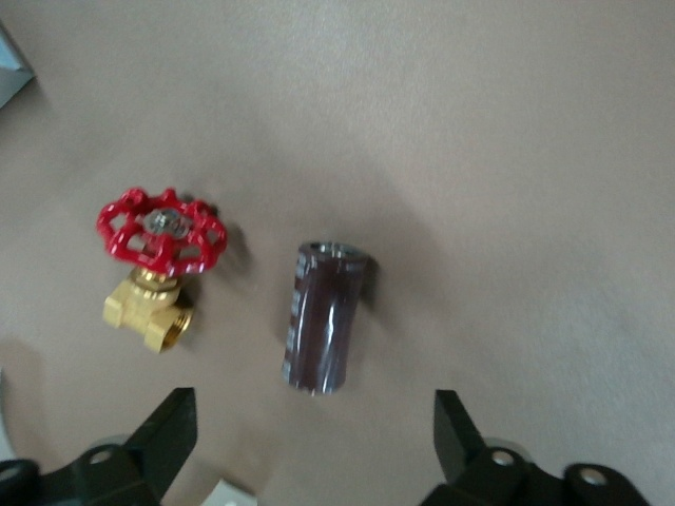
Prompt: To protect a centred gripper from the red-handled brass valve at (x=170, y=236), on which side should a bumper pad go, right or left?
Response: left

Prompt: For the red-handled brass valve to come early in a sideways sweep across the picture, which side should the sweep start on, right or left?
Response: left

